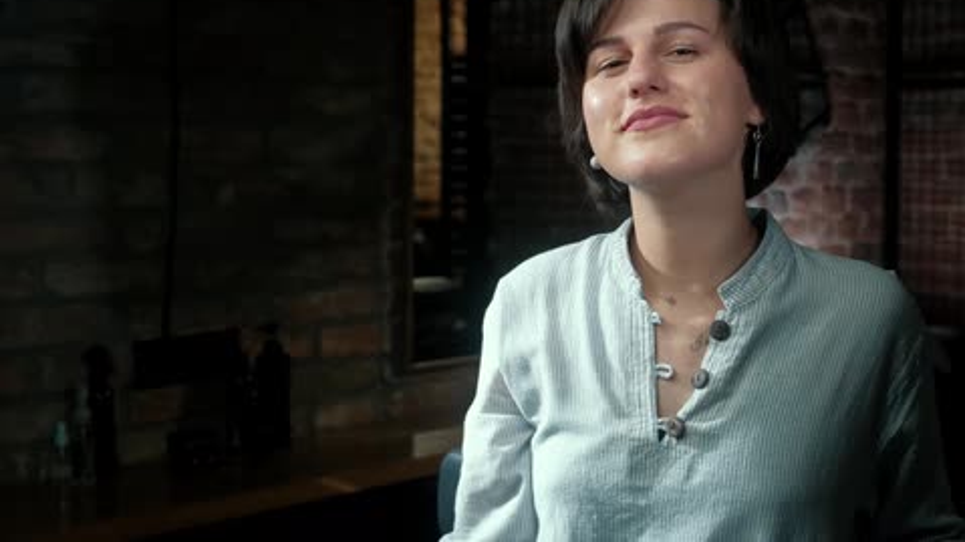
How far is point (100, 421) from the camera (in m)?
2.517
